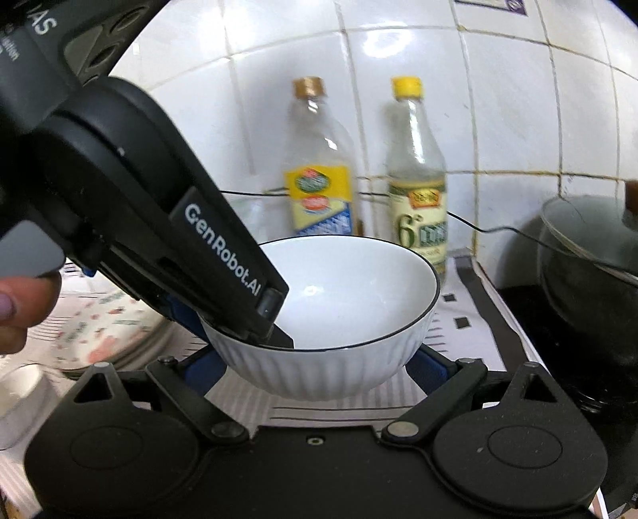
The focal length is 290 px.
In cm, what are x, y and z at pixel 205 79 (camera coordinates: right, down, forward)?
(-14.3, -25.9, 30.9)

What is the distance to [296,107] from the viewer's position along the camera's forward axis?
0.282 m

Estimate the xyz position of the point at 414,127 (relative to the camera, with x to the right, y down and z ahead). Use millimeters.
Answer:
(96, -146, 254)

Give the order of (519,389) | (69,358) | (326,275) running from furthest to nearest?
(69,358)
(326,275)
(519,389)

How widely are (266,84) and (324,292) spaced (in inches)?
11.23

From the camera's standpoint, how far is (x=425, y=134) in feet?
0.839

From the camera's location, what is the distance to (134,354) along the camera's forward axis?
0.253 metres

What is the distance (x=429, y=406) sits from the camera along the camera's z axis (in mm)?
66

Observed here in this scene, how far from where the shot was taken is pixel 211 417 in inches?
2.41

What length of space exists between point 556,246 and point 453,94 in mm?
207

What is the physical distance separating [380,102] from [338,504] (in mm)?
360

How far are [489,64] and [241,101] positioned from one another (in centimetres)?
31.5

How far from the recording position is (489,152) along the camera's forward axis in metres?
0.301

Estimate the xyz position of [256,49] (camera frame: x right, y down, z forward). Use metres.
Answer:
(-0.073, -0.282, 0.285)

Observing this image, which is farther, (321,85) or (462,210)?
(462,210)

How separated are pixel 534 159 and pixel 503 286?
181mm

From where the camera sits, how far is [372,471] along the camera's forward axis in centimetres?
4.7

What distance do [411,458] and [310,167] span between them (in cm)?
28.1

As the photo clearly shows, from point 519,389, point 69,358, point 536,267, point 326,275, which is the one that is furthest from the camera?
point 536,267

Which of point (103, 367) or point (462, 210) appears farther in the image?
point (462, 210)

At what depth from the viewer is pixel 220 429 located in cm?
5.7

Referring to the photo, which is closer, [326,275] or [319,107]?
[326,275]

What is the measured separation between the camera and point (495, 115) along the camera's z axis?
0.278 m
